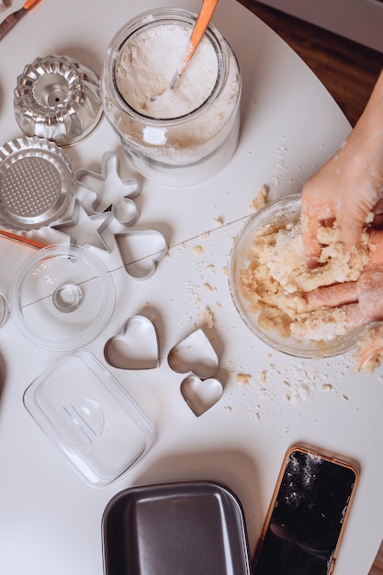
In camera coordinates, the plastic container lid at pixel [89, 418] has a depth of 953 millimeters.
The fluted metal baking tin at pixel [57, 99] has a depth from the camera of 993 millimeters.
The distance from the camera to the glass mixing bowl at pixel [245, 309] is 888 millimeters.
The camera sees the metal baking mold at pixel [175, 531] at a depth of 915 millimeters.
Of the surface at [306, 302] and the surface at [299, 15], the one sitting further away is the surface at [299, 15].
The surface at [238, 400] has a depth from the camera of 926 millimeters.
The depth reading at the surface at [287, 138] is 954 millimeters.
